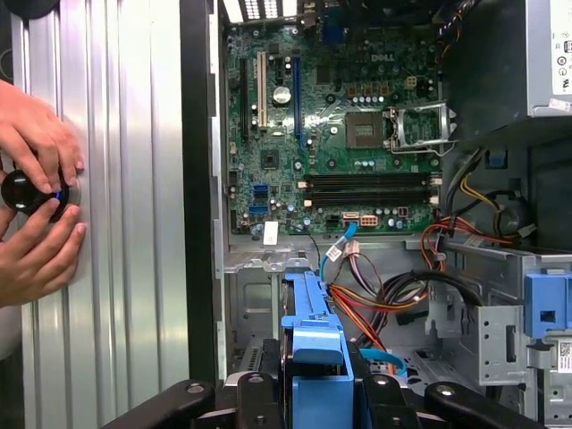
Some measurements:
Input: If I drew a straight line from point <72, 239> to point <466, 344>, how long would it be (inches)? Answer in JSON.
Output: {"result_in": 17.8}
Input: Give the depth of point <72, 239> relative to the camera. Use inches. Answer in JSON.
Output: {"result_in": 16.4}
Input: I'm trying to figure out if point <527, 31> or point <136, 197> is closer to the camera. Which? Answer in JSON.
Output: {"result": "point <527, 31>"}
